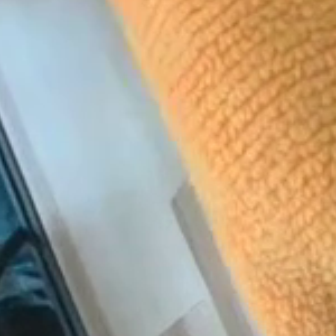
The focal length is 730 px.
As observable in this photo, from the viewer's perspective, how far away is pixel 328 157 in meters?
0.10

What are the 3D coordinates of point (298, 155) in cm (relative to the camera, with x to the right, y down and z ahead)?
(1.8, -0.2, 9.7)

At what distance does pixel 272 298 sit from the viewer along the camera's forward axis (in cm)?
10.5

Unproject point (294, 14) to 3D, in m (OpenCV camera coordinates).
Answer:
(0.017, -0.021, 0.101)

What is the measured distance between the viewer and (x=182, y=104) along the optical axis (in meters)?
0.11

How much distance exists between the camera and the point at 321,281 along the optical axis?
98mm

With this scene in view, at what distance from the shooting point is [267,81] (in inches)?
3.96

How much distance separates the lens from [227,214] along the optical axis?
10.7 cm

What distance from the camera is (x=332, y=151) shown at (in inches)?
3.76

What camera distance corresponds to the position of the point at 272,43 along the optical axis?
3.97 inches

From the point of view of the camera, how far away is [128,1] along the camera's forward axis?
0.12 metres

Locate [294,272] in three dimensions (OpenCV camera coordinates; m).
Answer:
(0.018, 0.015, 0.100)
